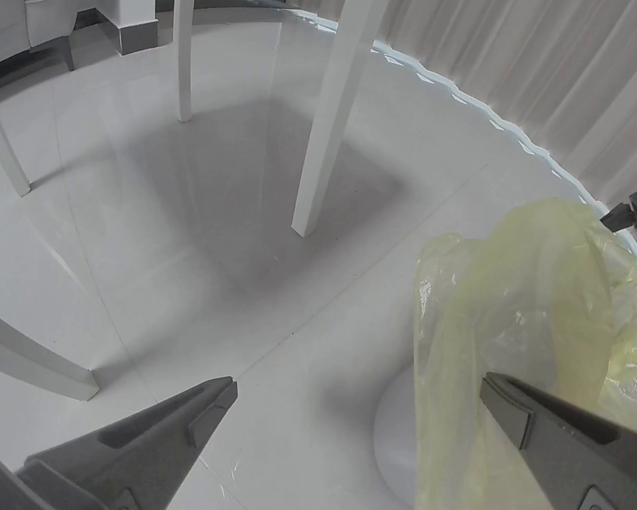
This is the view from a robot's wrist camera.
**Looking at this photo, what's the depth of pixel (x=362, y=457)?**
24.0 cm

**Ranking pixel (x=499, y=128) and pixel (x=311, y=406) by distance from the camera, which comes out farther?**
pixel (x=499, y=128)

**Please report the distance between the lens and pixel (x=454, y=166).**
62.4 cm

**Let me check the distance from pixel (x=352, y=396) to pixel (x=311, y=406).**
4.8 cm

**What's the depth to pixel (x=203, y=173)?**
42.1 cm

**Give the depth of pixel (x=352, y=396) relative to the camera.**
27.7 cm

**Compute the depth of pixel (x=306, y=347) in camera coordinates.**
30.1 cm

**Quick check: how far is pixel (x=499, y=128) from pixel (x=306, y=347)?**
126.2 cm

